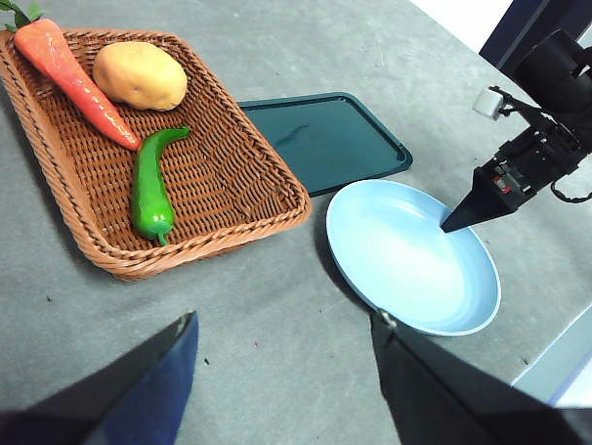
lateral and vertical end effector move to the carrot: 18.8 centimeters to the left, then 6.7 centimeters up.
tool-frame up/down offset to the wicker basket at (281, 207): 4.6 centimeters down.
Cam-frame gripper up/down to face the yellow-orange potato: Up.
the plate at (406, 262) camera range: 47.9 centimeters.
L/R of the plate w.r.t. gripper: Right.
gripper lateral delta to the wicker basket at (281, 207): 0.5 centimeters to the left.
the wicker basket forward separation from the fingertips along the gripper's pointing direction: 27.1 centimeters.
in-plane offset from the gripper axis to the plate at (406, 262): 12.9 centimeters to the right, then 12.3 centimeters down.
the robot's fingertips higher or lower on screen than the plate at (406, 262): Lower.
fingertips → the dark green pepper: 27.7 centimeters.
